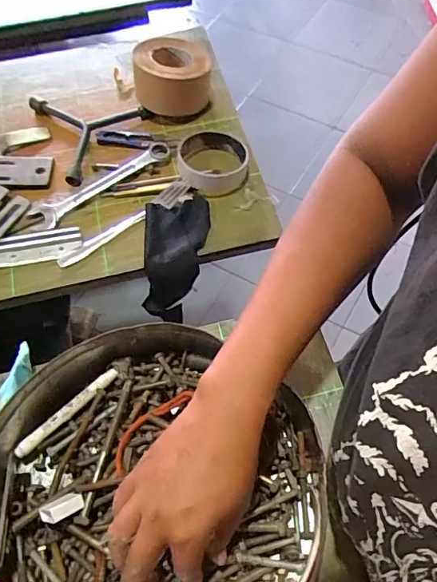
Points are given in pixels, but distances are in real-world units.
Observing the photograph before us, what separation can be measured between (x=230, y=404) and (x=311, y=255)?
12.5cm

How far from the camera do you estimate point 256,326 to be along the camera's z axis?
0.340 meters

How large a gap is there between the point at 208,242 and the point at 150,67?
228 mm

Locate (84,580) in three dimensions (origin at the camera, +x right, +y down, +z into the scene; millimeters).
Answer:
(-105, 226, 348)

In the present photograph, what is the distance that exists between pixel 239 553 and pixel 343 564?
92 millimetres

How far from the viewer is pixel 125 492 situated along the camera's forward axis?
32.4 cm

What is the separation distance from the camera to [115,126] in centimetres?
61.6

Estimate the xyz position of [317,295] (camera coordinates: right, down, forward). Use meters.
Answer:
(0.073, 0.004, 0.345)

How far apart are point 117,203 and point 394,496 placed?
43.4 cm

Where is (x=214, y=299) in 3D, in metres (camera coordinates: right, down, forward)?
(-0.012, 0.032, 1.516)

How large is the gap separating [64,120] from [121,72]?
0.117 m

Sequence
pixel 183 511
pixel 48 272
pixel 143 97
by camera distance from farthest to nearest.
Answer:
pixel 143 97 → pixel 48 272 → pixel 183 511

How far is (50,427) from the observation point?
1.325 feet

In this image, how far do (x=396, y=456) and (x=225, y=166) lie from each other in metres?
0.432

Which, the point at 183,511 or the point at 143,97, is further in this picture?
the point at 143,97

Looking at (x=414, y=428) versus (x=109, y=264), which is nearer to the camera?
(x=414, y=428)

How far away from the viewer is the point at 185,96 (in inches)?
23.87

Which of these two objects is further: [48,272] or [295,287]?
[48,272]

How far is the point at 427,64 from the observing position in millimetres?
304

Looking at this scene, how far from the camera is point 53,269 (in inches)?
20.34

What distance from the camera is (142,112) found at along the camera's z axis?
626 millimetres

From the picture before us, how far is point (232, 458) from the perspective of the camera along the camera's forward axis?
299 millimetres

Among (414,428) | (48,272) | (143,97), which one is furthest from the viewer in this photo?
(143,97)
